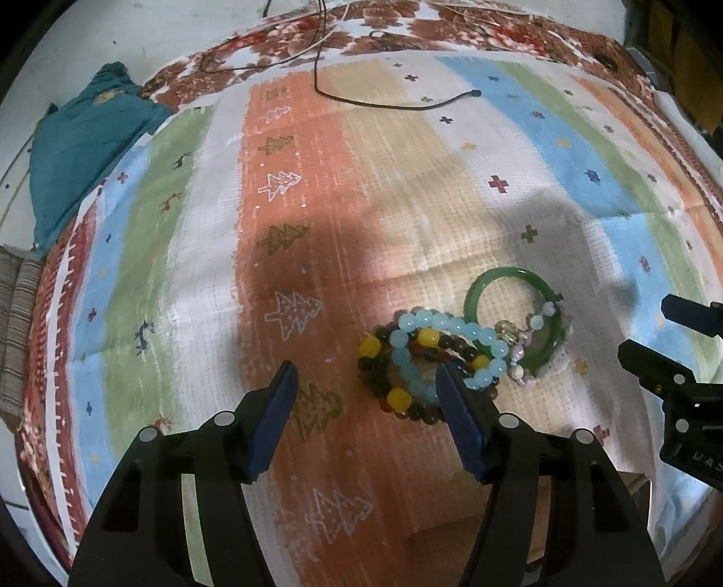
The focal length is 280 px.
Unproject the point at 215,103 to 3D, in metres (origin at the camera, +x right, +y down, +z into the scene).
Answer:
(-0.251, -0.323, 0.326)

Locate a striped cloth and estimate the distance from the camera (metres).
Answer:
(407, 181), 0.224 metres

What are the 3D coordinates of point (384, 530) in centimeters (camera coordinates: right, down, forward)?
(1.1, 14.3, 12.6)

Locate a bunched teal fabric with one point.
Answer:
[86,149]

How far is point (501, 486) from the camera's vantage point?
1.92 inches

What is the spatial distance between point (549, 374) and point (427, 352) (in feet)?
0.298

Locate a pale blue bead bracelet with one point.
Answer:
[456,325]

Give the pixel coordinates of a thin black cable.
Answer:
(384, 106)

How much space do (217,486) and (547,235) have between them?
25.4 cm

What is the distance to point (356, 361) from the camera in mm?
172

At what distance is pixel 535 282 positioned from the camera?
0.590 ft

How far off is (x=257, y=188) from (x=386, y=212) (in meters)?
0.127

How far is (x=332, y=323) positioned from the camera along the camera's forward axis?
184 millimetres

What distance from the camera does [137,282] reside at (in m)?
0.209

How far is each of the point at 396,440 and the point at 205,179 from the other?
0.309 metres

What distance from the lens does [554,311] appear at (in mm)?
169

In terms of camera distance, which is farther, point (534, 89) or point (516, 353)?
point (534, 89)

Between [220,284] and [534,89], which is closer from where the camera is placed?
[220,284]

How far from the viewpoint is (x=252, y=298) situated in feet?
0.626

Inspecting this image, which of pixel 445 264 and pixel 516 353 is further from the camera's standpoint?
pixel 445 264

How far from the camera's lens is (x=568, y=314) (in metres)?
0.170
